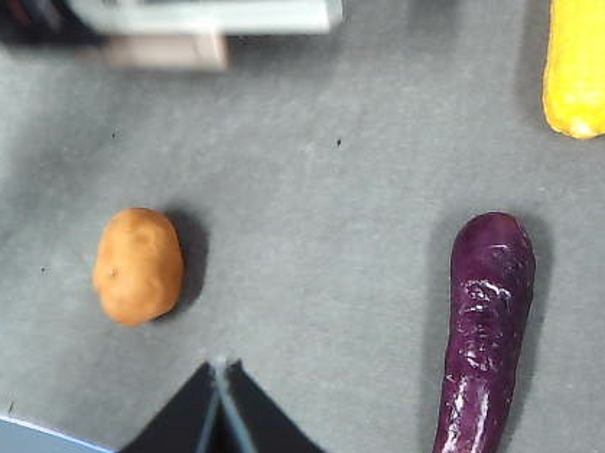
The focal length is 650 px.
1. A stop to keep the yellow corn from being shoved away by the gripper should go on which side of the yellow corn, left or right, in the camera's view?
Right.
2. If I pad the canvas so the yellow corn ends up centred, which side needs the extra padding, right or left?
Right.
